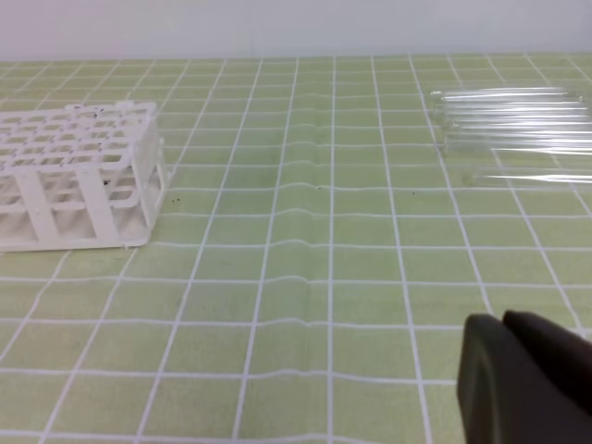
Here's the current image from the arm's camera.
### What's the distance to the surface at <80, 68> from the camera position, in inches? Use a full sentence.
Along the camera's viewing axis, the surface at <80, 68> is 29.3 inches out.

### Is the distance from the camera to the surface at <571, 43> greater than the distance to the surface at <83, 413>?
Yes.

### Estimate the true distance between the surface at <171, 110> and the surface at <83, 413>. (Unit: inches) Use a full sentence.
The Euclidean distance from the surface at <171, 110> to the surface at <83, 413> measures 15.5 inches.

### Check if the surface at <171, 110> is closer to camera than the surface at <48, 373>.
No.

